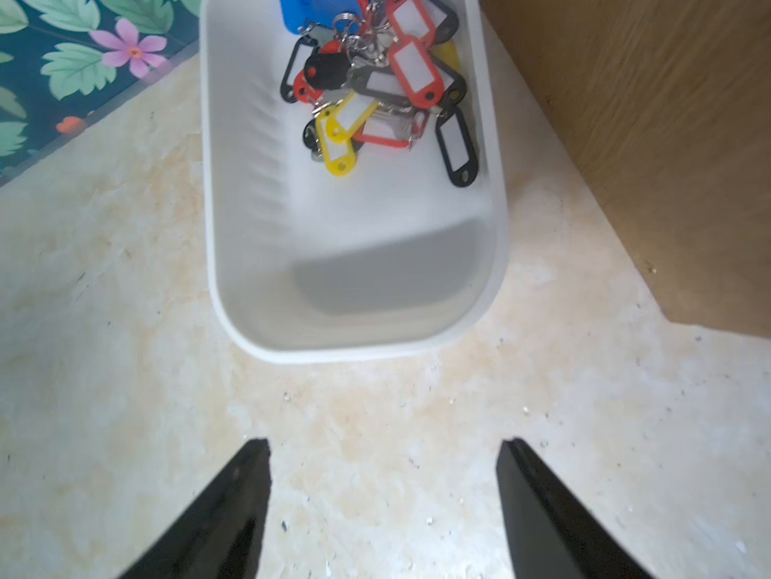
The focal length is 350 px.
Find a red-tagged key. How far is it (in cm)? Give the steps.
Pixel: (418, 76)
Edges: (398, 40), (435, 104)
Size in the image = √((435 - 398)² + (104 - 40)²) = 74 px
Actual size ≈ 4.6 cm
Depth = focal length · actual size / size in the image = 350 · 4.6 / 74 = 21.8 cm
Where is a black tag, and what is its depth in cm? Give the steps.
Pixel: (325, 69)
Edges: (304, 73), (348, 70)
Size in the image = √((348 - 304)² + (73 - 70)²) = 44 px
Actual size ≈ 3.2 cm
Depth = focal length · actual size / size in the image = 350 · 3.2 / 44 = 25.5 cm
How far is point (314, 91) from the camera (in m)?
0.252
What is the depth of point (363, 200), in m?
0.241
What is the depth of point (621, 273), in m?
0.186
